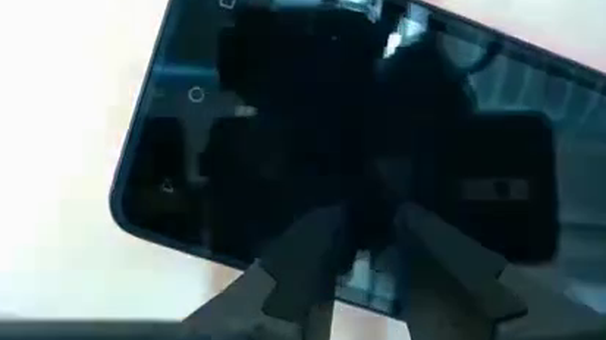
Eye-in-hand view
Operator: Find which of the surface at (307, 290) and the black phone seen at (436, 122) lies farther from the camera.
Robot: The black phone seen at (436, 122).
